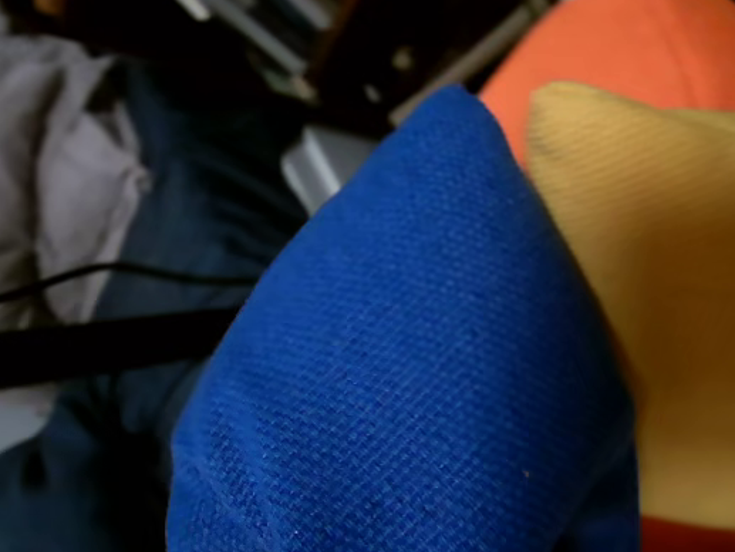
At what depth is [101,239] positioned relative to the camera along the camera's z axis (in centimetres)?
78.3

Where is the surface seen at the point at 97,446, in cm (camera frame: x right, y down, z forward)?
(-28.6, 18.0, 53.5)

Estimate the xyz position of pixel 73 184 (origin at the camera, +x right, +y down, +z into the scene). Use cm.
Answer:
(-42.9, -13.4, 74.7)

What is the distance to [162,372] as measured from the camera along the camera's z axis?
568mm

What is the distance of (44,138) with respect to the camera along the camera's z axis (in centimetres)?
73.3

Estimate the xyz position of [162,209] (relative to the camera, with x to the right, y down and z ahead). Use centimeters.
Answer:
(-27.1, -8.8, 67.1)

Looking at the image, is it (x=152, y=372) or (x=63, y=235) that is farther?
(x=63, y=235)

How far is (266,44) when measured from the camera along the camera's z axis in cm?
61.2

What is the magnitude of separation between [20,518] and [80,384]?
154 millimetres

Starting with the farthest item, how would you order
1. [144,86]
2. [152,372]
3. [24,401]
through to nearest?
[24,401], [144,86], [152,372]

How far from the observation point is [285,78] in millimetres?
660

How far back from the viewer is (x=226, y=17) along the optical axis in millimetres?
573

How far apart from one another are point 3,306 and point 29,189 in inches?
8.49

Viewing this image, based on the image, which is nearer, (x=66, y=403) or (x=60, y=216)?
(x=66, y=403)

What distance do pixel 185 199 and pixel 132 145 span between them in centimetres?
17.0

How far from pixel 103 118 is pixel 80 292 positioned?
0.304 meters

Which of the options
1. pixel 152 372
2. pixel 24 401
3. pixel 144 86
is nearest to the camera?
pixel 152 372

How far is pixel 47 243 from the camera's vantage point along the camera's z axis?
79.7 centimetres

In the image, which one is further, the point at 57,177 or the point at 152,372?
the point at 57,177

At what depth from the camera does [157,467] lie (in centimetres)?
54.3

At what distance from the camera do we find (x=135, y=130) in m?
0.730

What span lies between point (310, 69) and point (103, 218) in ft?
1.276

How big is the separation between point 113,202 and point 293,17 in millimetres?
383
